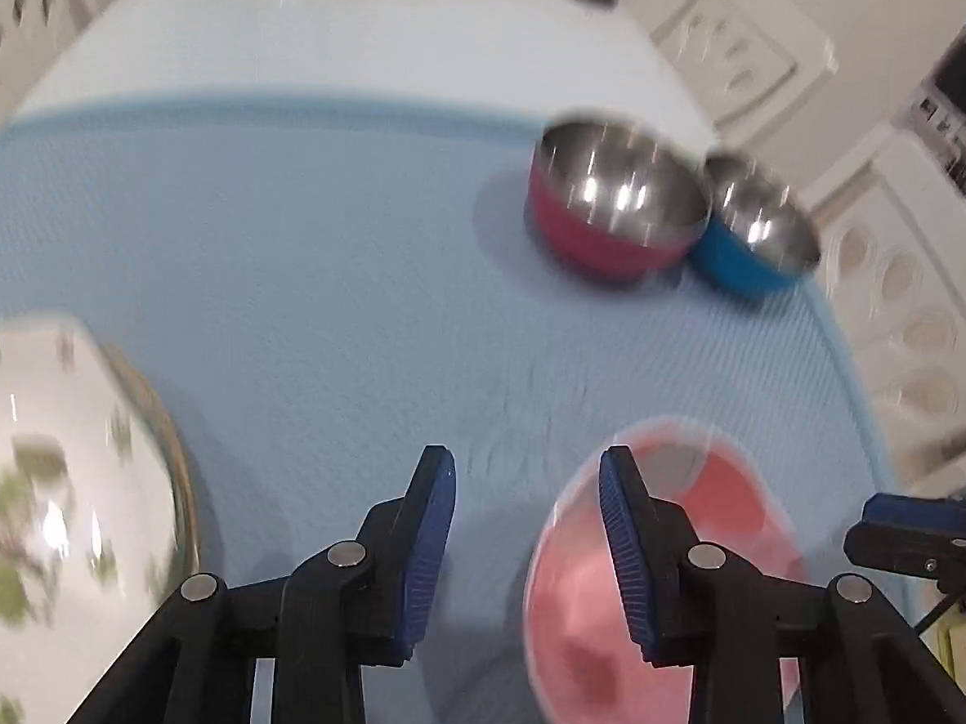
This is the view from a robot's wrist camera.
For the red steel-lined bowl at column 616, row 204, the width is 11 centimeters.
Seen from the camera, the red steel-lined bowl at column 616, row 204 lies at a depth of 32 centimeters.
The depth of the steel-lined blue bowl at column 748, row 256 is 30 centimeters.
